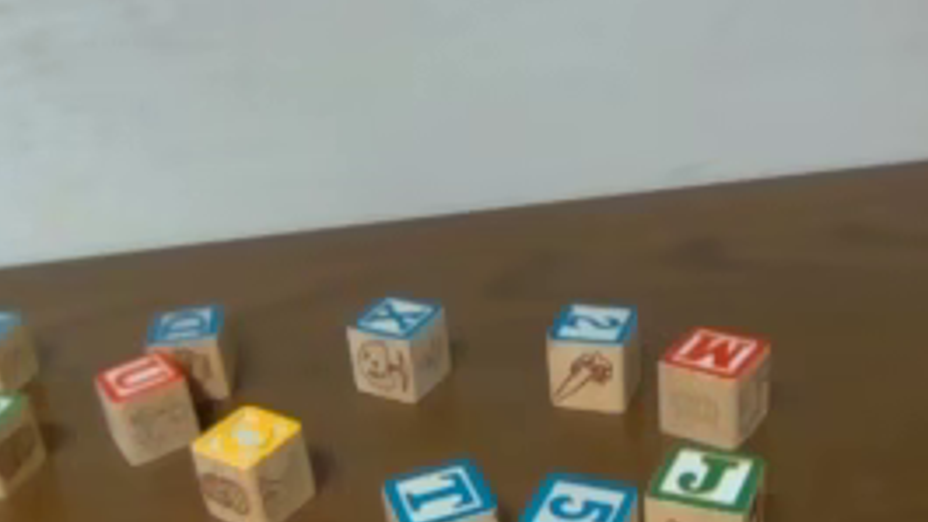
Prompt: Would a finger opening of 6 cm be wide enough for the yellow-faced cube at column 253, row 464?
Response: yes

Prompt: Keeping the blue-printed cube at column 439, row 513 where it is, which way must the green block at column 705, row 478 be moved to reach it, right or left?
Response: left

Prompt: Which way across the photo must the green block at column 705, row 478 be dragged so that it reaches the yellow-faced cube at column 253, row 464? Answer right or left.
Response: left

